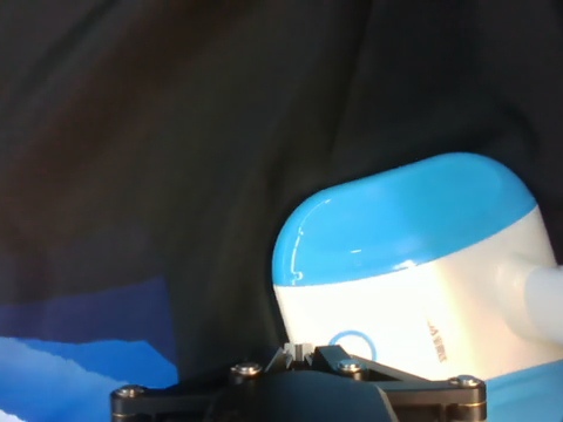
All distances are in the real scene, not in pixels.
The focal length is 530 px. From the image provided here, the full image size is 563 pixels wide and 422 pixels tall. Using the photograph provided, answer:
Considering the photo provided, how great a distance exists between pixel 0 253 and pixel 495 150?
27.6 cm

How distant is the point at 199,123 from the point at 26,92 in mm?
90

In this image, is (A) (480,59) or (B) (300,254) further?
(A) (480,59)

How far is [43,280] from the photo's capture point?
287 mm

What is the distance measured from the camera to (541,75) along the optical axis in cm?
30.1

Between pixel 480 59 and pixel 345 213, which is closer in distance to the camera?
pixel 345 213

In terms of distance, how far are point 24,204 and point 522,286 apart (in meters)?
0.26

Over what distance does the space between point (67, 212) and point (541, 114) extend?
270 mm

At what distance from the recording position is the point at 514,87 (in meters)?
0.30

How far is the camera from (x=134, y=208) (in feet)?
0.95

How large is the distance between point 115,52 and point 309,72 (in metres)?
0.10

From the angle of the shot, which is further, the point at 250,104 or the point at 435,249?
the point at 250,104

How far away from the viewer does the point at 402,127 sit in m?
0.30

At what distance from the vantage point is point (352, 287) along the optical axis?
0.27 meters

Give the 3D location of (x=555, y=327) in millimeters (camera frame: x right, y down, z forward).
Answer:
(122, 52, 232)

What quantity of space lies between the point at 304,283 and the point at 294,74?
0.12m

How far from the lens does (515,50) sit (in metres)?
0.30

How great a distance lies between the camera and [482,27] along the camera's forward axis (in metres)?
0.30

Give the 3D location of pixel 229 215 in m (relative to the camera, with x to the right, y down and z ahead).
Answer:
(-0.028, 0.002, 0.291)

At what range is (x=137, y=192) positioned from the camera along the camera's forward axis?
29.0 cm

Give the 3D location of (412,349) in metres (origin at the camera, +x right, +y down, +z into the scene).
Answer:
(0.067, 0.071, 0.268)
